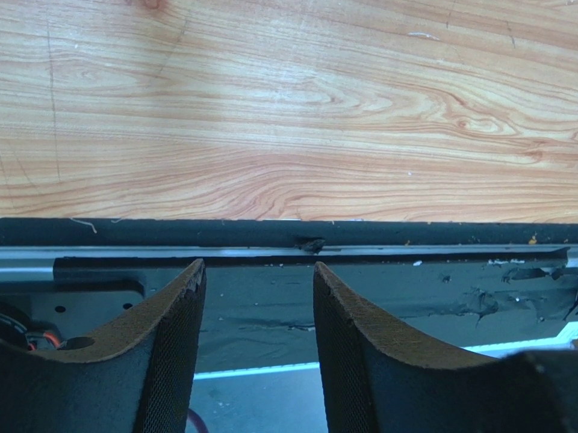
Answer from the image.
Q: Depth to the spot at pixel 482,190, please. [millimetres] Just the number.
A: 284
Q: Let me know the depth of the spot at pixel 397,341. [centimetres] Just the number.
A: 7.9
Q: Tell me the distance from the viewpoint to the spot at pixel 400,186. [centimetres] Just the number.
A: 26.1
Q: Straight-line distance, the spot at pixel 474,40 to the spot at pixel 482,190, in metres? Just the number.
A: 0.110
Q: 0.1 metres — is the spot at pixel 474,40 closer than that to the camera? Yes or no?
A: no
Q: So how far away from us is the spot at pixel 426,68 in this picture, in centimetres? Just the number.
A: 21.5
